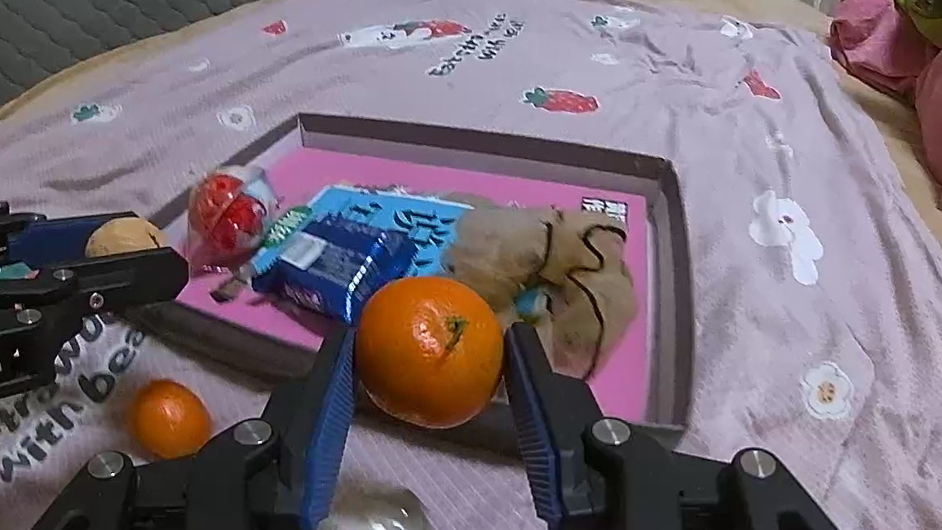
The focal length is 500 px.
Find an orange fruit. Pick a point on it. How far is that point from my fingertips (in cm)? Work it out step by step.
Where the fingertips would meet: at (438, 346), depth ~ 12.9 cm
Orange fruit: at (427, 334), depth ~ 10.6 cm
Forward = object depth - fingertip depth = 10.6 - 12.9 = -2.3 cm
Right of the fingertips ~ -0.2 cm
Down from the fingertips ~ -0.9 cm
Straight-line distance = sqrt(forward**2 + right**2 + down**2) = sqrt((-2.3)**2 + (-0.2)**2 + (-0.9)**2) = 2.5 cm
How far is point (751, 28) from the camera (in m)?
0.711
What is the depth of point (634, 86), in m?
0.519
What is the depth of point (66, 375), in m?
0.206
